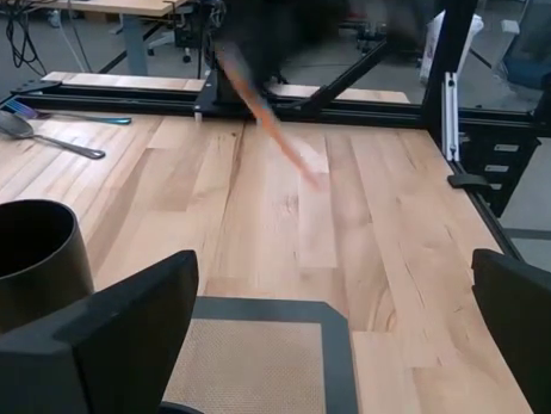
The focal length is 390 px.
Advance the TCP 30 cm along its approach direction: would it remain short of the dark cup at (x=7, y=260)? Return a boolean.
False
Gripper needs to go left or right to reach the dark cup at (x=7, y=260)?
Left
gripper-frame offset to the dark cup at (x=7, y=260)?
22.5 cm to the left, 7.8 cm down, 14.8 cm forward
